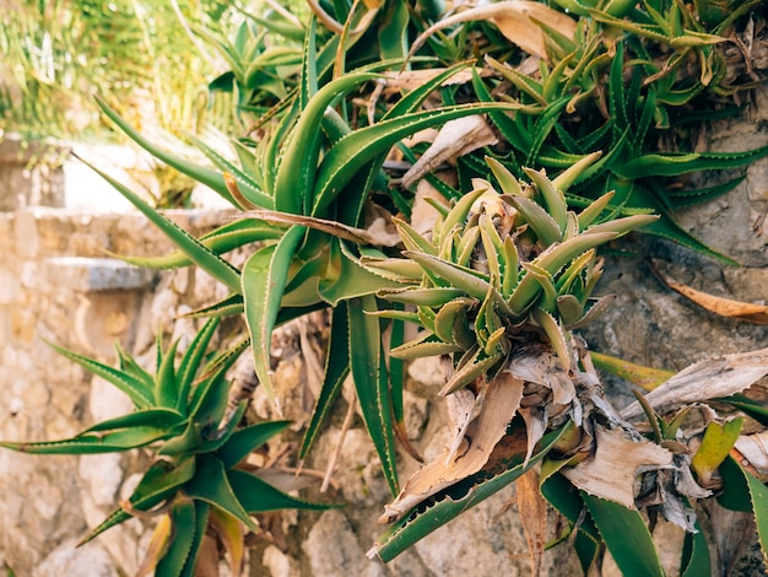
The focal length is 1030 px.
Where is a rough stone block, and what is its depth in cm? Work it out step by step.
Location: (97, 274)
Edge pixels: (47, 270), (153, 279)
Size in the image = √((153 - 47)² + (279 - 270)²) = 106 px
True size ≈ 30.3 cm
Depth = focal length × true size / size in the image = 1030 × 30.3 / 106 = 294.4 cm
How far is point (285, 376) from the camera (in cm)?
228.4
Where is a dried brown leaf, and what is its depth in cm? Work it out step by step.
Location: (474, 452)
Edge pixels: (389, 522), (524, 383)
Size in the image = √((524 - 389)² + (522 - 383)²) = 194 px
True size ≈ 27.4 cm
Depth = focal length × true size / size in the image = 1030 × 27.4 / 194 = 145.5 cm
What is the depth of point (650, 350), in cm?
182.1
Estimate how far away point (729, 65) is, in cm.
174.8
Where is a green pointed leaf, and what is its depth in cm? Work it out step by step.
Location: (380, 145)
Edge pixels: (317, 179), (515, 106)
Size in the image = √((515 - 317)² + (179 - 106)²) = 211 px
True size ≈ 35.2 cm
Depth = focal length × true size / size in the image = 1030 × 35.2 / 211 = 171.8 cm
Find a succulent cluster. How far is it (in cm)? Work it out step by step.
Location: (502, 273)
Edge pixels: (391, 351), (610, 199)
Size in the image = √((610 - 391)² + (351 - 199)²) = 267 px
True size ≈ 37.0 cm
Depth = focal length × true size / size in the image = 1030 × 37.0 / 267 = 142.7 cm
